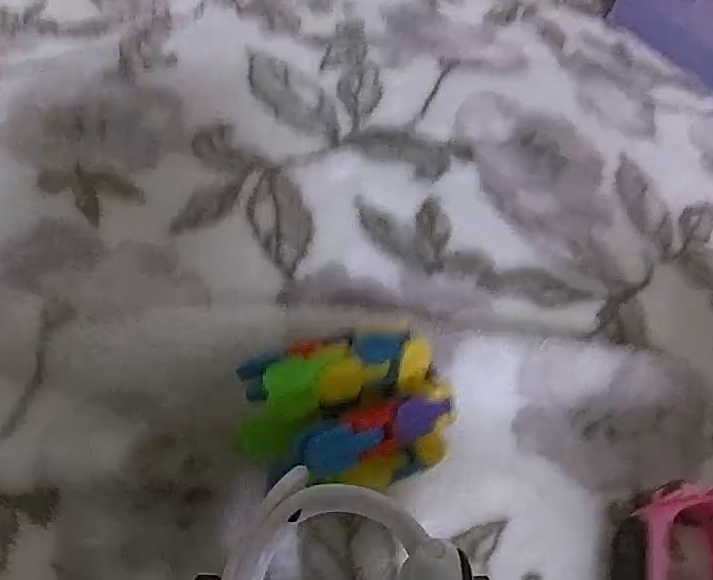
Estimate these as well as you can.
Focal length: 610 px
point (202, 71) depth value: 23 cm
nearer to lens (point (661, 531) / point (4, 98)): point (661, 531)
nearest to cam (point (168, 529)|point (441, 100)): point (168, 529)
sensor-to-point (632, 367) distance: 17 cm
